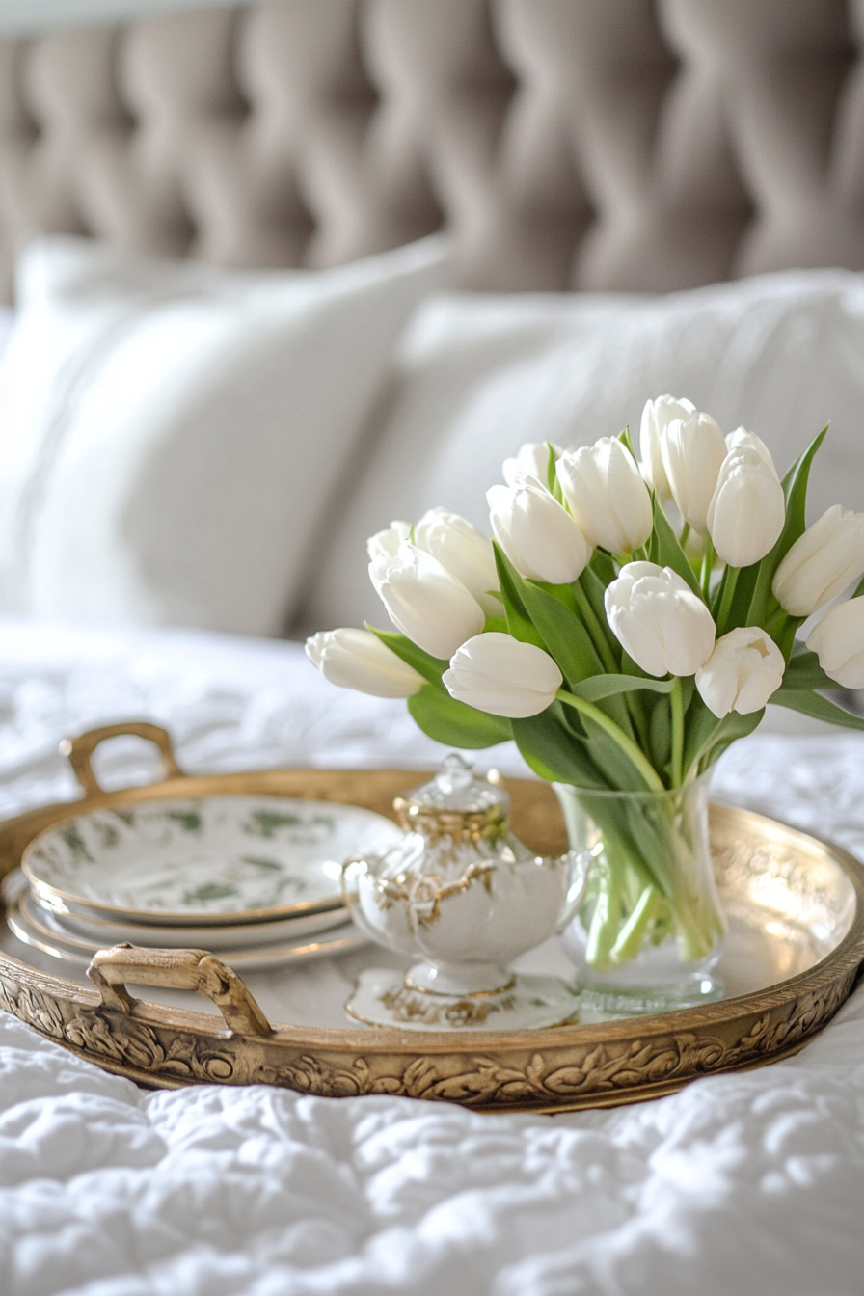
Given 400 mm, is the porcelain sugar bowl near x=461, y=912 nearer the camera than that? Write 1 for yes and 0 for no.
0

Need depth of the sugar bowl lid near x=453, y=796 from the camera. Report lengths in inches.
Close to 38.0 in.

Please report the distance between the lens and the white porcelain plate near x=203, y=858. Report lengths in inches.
Depth: 44.6 in.

